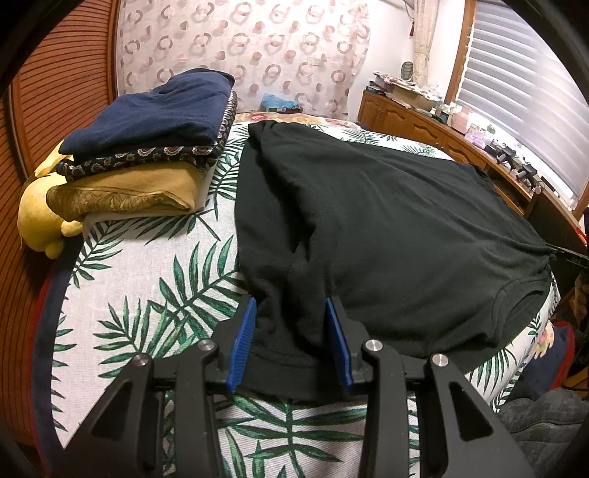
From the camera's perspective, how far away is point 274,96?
1.73 meters

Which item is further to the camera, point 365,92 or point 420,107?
point 365,92

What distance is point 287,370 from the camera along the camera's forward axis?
10.2 cm

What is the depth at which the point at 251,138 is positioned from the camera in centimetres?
28.0

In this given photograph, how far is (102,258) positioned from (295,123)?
10.88 inches

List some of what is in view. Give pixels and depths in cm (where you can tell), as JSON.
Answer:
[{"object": "black cotton T-shirt", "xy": [387, 220], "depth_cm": 18.3}, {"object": "yellow plush toy", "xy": [41, 217]}, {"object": "palm-leaf printed bed sheet", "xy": [139, 294], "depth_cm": 11.7}, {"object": "ring-patterned curtain", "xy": [239, 47]}]

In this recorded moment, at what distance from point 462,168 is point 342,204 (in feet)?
1.30

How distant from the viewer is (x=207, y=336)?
110mm

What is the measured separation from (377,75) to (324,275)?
7.637 feet

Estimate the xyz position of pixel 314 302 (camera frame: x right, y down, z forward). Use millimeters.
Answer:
(12, 32, 123)

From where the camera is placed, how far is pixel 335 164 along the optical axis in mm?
226

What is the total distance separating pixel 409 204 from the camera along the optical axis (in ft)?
0.69

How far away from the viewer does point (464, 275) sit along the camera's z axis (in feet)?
0.51

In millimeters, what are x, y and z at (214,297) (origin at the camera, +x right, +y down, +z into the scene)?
(-47, 32, 127)

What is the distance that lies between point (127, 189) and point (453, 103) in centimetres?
225.9

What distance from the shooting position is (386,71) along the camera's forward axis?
1705 millimetres

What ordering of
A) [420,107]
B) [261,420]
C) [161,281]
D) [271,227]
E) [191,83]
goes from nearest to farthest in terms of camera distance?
1. [261,420]
2. [161,281]
3. [271,227]
4. [191,83]
5. [420,107]

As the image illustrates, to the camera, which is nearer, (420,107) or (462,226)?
(462,226)
